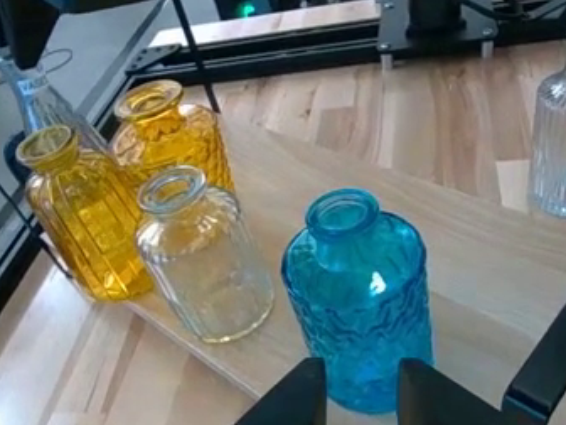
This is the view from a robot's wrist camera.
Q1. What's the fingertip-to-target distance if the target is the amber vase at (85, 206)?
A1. about 27.3 cm

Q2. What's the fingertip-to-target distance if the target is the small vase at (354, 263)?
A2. about 11.3 cm

